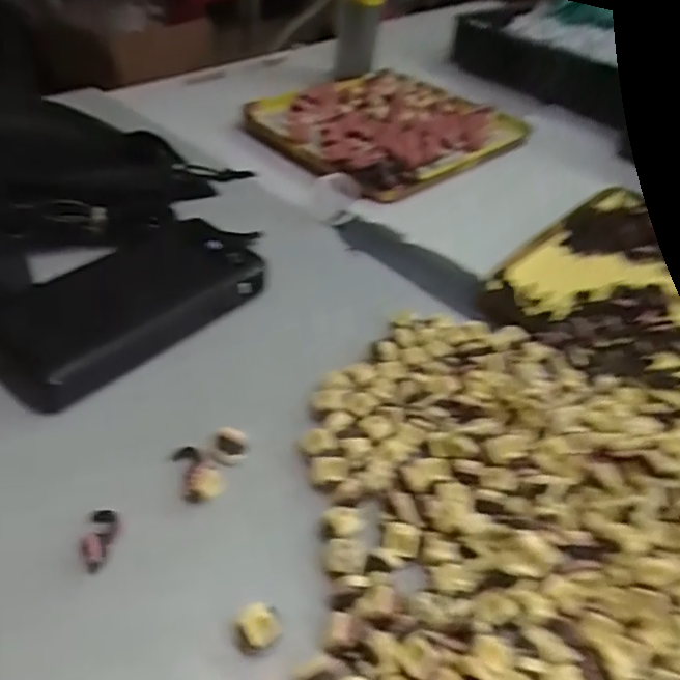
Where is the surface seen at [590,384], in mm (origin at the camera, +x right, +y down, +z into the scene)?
(146, 26, 345)

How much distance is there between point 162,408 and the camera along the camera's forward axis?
31.6cm

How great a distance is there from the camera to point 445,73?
2.564ft

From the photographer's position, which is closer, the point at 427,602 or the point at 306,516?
the point at 427,602

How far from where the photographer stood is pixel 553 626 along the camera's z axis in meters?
0.241

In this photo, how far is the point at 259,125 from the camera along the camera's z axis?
21.53 inches

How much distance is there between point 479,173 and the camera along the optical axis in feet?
1.808

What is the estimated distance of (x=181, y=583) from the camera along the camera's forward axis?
250 mm

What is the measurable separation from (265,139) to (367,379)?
0.324 m

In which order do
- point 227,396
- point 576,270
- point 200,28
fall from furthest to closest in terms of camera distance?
point 200,28 > point 576,270 > point 227,396

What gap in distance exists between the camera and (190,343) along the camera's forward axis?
348 millimetres

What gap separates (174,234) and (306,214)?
0.370 ft

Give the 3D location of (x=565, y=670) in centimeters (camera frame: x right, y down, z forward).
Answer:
(8.7, 12.8, 22.9)

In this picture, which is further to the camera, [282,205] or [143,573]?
[282,205]

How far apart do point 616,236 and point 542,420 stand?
0.241 m

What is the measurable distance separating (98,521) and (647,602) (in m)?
0.237

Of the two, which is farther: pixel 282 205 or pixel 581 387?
pixel 282 205

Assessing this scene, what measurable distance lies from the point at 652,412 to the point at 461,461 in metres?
0.126

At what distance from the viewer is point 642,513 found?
0.273 meters

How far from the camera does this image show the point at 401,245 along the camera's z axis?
0.446m

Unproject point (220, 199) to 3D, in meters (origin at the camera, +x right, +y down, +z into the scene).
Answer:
(-0.094, -0.110, 0.464)

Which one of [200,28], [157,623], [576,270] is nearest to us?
[157,623]

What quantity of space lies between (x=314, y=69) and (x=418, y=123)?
289 millimetres
